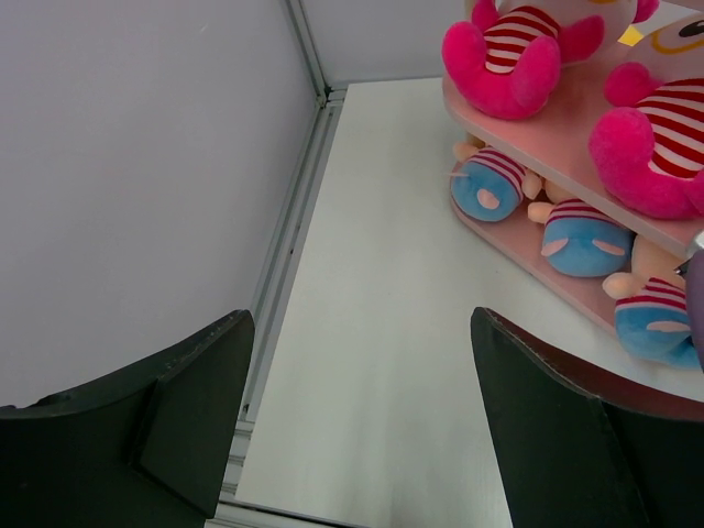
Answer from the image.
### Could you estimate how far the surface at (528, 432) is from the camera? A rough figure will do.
10 cm

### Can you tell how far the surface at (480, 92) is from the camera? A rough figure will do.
39 cm

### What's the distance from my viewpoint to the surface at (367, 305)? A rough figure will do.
56 cm

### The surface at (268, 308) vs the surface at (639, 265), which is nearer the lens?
the surface at (639, 265)

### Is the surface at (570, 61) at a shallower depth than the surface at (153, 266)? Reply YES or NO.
YES

